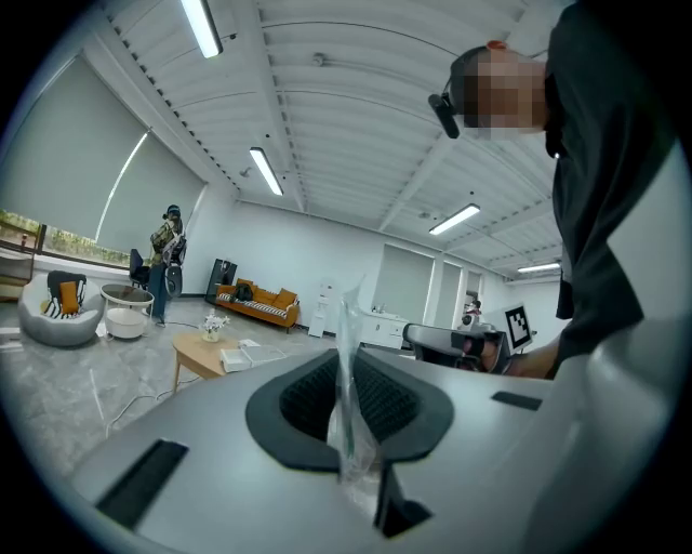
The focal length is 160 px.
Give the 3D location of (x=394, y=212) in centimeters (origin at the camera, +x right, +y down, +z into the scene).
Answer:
(98.1, -118.8, 303.5)

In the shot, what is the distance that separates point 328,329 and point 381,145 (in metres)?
3.795

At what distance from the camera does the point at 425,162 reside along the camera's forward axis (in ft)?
5.852

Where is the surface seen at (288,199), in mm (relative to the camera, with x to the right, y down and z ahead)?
(-1466, -1911, 3925)

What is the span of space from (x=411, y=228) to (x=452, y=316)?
114.51 inches

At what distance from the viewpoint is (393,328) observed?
3516mm

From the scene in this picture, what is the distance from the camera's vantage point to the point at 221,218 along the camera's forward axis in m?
3.642

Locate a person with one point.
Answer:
[160,267]

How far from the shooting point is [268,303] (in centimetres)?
351.4

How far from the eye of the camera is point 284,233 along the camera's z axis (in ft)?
13.391

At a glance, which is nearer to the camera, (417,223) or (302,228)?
(417,223)

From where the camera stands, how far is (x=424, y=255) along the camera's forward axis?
4.391 meters

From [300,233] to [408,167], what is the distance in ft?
9.770

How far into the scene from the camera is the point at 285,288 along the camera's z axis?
12.879 feet

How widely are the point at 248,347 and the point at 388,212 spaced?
11.105 feet

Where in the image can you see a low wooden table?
(199, 352)

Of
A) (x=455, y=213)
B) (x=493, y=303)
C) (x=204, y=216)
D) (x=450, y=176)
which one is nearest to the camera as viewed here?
(x=450, y=176)

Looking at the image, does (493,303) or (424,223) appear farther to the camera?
(493,303)

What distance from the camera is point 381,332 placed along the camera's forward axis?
347.6 centimetres

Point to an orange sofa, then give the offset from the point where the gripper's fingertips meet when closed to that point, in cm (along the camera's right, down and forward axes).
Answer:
[256,303], offset (-193.0, 62.4, 318.9)
